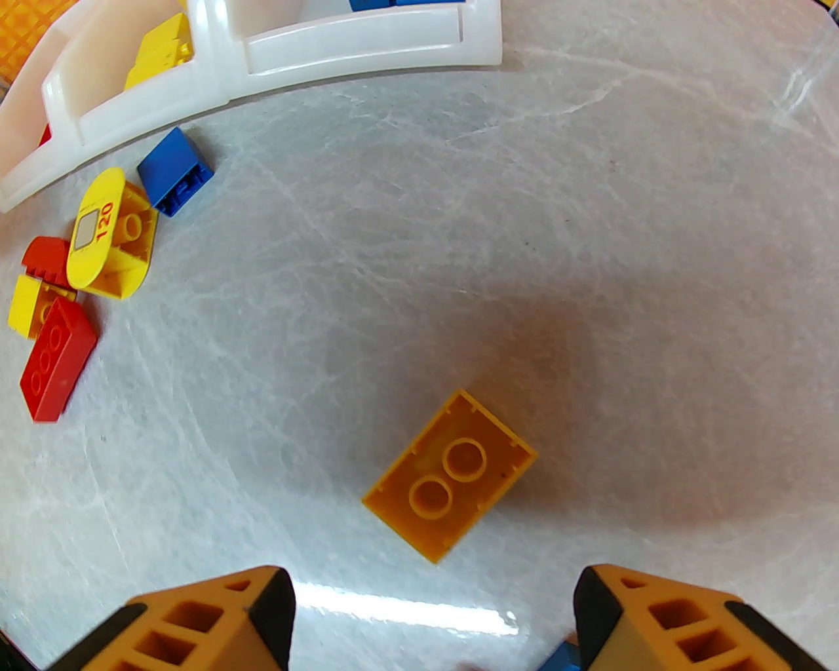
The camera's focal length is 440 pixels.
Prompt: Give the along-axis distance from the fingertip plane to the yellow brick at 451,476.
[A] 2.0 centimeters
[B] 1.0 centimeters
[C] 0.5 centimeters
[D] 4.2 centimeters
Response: [D] 4.2 centimeters

